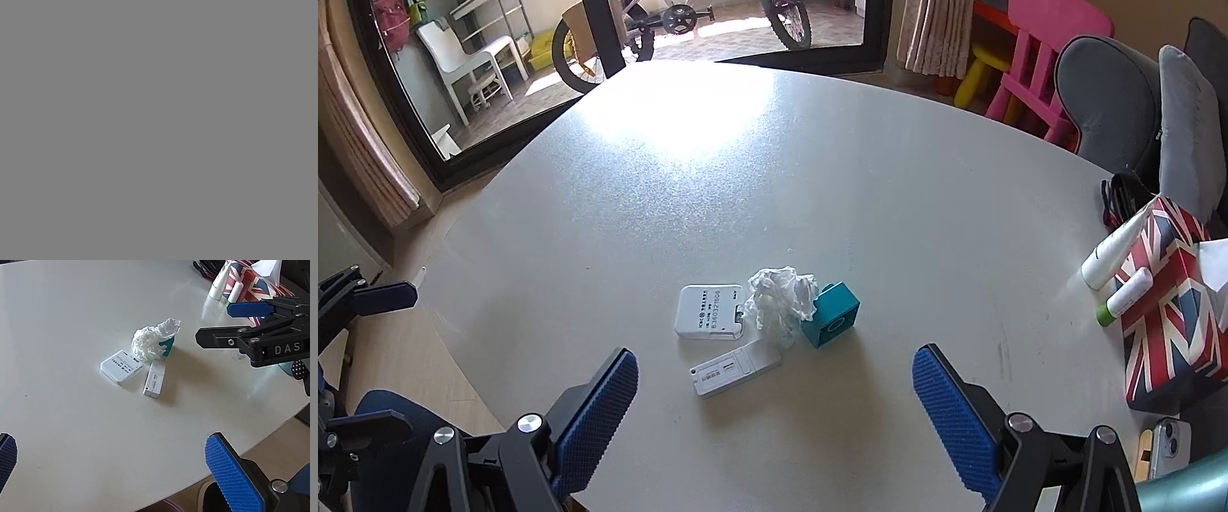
Estimate how far point <305, 423> lies from the table at <40, 328> in the physical scene.
122.8 centimeters
Give the depth of the table at <40, 328> relative to the camera.
30.8 centimeters
Less than 50 centimeters between the lens and point <169, 387>?
yes
Estimate how far from the lens point <177, 304> is.
44.9 centimeters
please estimate depth for point <66, 439>
22.5 centimeters
